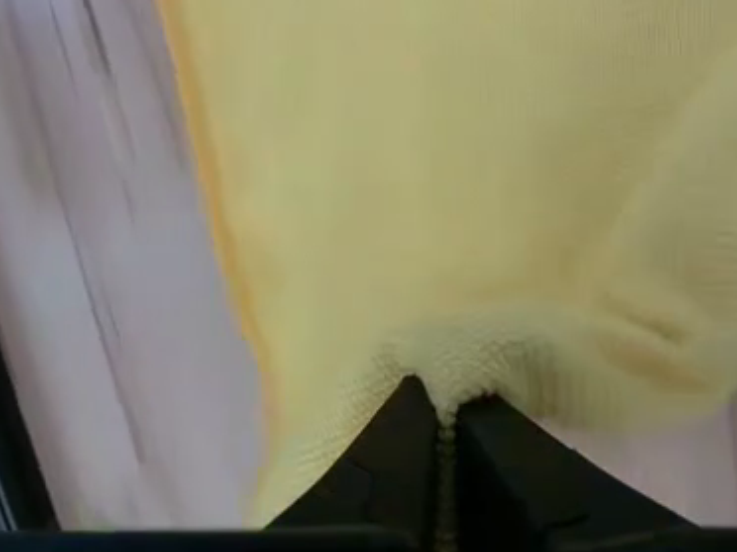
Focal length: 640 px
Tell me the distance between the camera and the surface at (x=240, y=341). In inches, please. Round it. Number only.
8

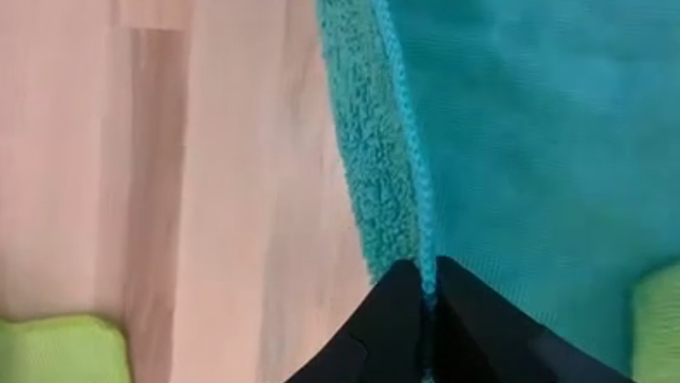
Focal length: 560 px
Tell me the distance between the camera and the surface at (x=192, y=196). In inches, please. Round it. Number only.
10

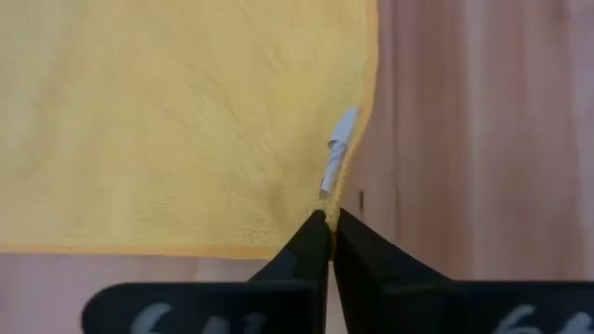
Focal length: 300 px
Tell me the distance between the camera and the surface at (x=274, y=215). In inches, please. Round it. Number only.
6

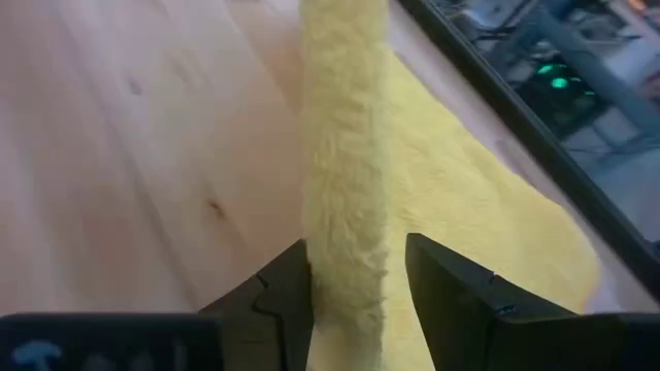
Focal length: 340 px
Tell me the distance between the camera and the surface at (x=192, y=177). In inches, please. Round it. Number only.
6

